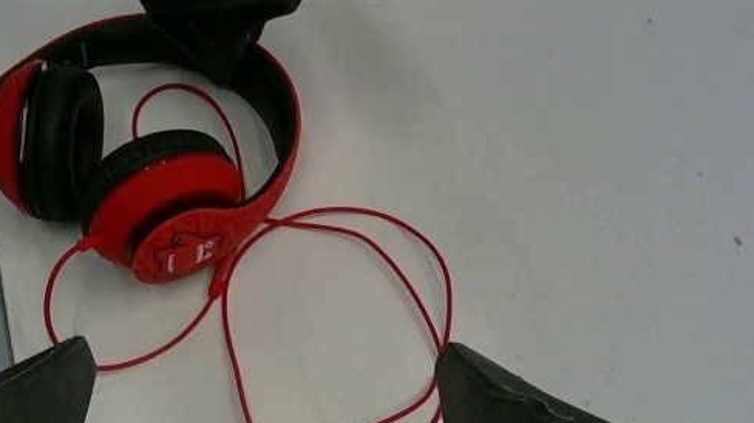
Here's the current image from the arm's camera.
(1) If a banner gradually covered the image from the bottom up, which of the ear cup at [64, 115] or the headphones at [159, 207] would be hidden first?
a: the ear cup
b: the headphones
Solution: b
(2) If we cropped this photo down to only its left half, would the headphones still be in it?
a: no
b: yes
Solution: b
